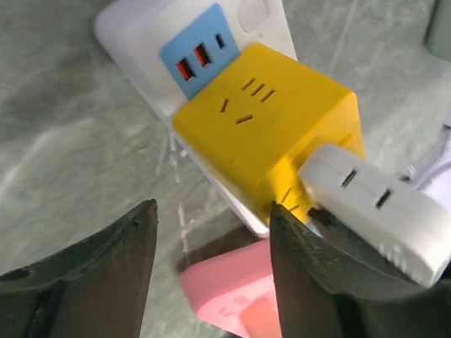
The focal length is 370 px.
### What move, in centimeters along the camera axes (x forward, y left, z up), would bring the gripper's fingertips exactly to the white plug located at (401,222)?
(-4.0, -5.9, 0.0)

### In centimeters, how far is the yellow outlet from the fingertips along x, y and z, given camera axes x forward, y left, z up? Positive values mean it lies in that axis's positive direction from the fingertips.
(-0.6, -2.4, 3.9)

